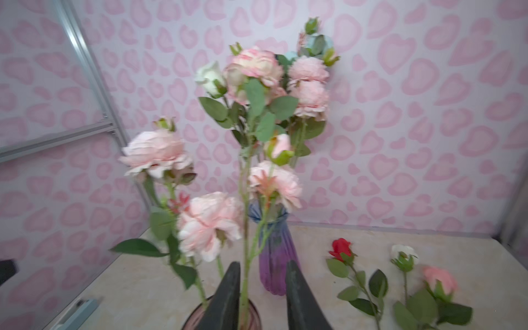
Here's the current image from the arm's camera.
Figure out the distance from the fingertips to the pink rose seen at <213, 212>. Answer in cm. Spell it out.
Eleven centimetres.
Work out how far left or right the purple-blue vase is from the claw. Answer in cm. Spell it out.
Right four centimetres.
What's the camera depth reading for the purple-blue vase (cm)? Spell it out.
Forty-one centimetres.
